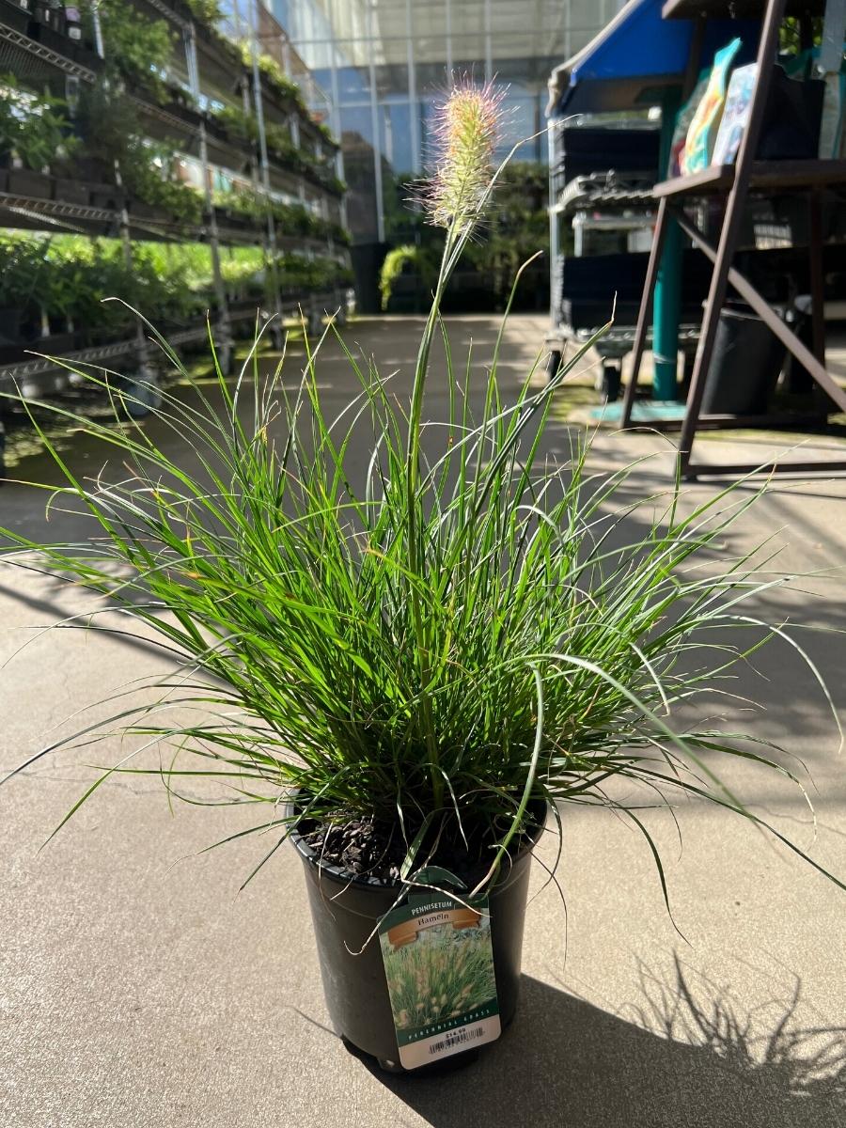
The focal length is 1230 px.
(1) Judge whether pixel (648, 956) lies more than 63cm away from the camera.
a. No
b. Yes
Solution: b. Yes
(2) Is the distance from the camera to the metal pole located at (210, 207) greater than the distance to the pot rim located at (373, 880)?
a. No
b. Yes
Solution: b. Yes
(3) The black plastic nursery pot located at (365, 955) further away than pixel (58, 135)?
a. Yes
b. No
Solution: b. No
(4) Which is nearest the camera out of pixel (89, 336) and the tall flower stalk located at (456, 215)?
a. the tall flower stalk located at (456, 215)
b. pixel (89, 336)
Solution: a. the tall flower stalk located at (456, 215)
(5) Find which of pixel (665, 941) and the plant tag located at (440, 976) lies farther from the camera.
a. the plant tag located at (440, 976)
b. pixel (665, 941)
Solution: b. pixel (665, 941)
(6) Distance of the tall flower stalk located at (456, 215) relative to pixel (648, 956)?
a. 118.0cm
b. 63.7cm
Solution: b. 63.7cm
